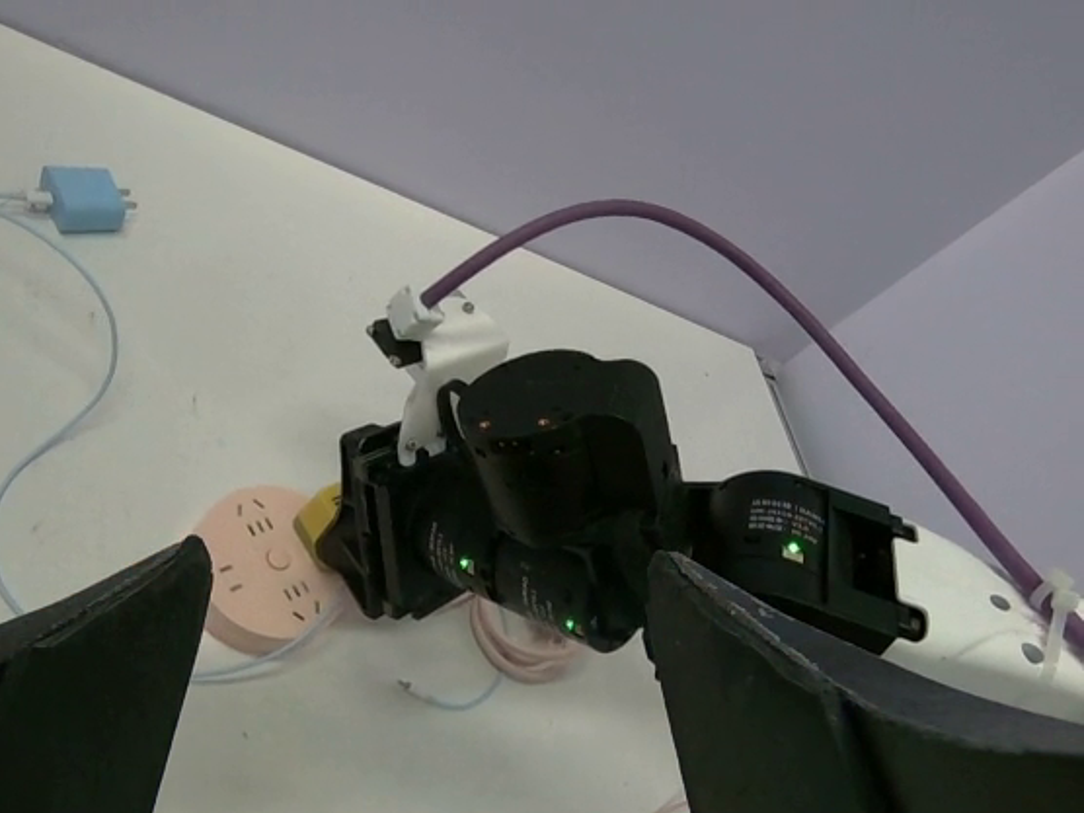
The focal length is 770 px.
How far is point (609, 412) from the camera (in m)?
0.252
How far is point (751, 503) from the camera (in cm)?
28.9
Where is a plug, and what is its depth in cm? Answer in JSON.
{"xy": [84, 203], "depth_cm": 51.7}
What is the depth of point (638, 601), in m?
0.289
